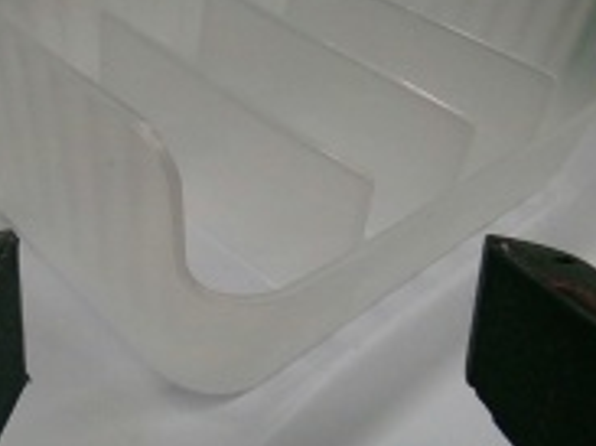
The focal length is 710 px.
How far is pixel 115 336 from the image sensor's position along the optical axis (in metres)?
0.217

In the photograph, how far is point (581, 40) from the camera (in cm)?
31.6

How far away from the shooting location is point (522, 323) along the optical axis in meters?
0.095

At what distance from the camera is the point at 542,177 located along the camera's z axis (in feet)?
1.002

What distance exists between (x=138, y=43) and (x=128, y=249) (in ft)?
0.300

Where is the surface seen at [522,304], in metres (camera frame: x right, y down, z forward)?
(0.028, 0.010, 0.095)

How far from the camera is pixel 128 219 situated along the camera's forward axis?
175 millimetres

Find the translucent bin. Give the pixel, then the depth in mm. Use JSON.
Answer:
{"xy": [271, 128], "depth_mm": 214}

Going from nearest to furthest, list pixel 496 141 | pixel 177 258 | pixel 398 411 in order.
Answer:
pixel 177 258, pixel 398 411, pixel 496 141

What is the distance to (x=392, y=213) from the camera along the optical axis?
27.3 cm

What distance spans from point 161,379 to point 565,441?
14.3cm

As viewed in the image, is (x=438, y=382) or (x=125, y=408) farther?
(x=438, y=382)

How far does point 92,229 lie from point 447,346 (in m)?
0.125

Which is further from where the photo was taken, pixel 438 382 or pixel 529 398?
pixel 438 382

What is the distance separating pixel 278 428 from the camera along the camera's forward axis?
20.5 centimetres

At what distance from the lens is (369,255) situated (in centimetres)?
20.9

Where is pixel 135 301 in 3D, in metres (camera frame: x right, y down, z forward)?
(-0.045, 0.022, 0.191)

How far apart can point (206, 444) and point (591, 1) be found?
239 mm
